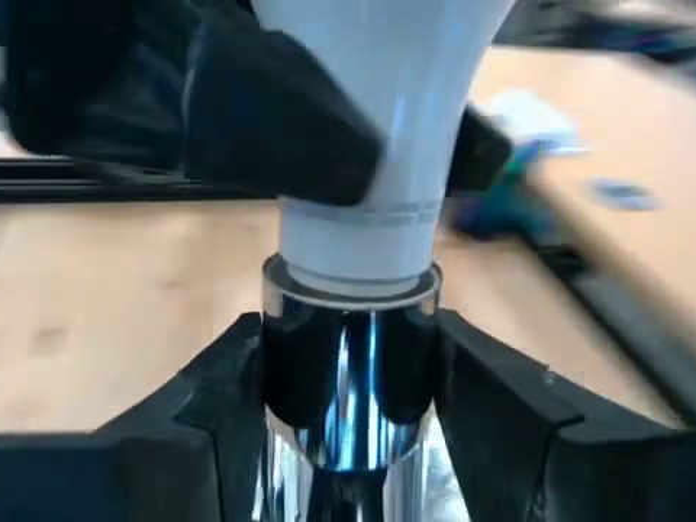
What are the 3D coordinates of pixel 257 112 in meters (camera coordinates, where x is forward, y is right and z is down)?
(0.070, -0.014, -0.022)

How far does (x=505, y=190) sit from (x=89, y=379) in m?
0.494

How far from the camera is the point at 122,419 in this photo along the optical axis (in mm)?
59

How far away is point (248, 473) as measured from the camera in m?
0.077

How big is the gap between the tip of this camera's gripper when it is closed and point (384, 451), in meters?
0.026

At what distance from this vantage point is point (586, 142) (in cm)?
75.2

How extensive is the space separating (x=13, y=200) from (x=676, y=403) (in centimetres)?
72.4

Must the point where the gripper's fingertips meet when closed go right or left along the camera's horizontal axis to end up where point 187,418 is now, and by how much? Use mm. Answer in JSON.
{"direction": "left", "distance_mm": 21}

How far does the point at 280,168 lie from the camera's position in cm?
7.4

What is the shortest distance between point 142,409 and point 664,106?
1.161 meters

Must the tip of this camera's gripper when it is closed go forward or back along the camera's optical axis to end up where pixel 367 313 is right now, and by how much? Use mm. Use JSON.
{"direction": "back", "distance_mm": 26}

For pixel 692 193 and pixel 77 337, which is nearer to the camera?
pixel 77 337

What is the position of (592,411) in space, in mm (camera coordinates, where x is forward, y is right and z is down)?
(66, 32, 20)

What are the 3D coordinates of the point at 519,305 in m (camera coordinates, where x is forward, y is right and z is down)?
(0.542, 0.189, 0.049)

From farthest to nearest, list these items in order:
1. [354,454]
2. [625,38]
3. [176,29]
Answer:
[625,38] > [354,454] > [176,29]

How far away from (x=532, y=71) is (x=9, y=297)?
1.020m

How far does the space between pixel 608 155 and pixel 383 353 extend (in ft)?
2.510

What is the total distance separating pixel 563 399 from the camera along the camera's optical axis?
69 millimetres

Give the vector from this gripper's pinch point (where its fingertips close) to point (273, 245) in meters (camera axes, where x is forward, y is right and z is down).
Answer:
(0.434, -0.088, -0.036)

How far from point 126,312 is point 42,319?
2.88 inches

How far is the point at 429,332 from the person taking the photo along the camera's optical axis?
0.093 m

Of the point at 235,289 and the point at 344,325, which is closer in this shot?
the point at 344,325

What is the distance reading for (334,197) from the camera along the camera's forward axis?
76mm

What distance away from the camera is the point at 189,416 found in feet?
0.196

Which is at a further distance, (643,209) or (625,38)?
(625,38)

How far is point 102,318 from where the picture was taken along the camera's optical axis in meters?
0.417

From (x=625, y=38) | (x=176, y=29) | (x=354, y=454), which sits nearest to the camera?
(x=176, y=29)
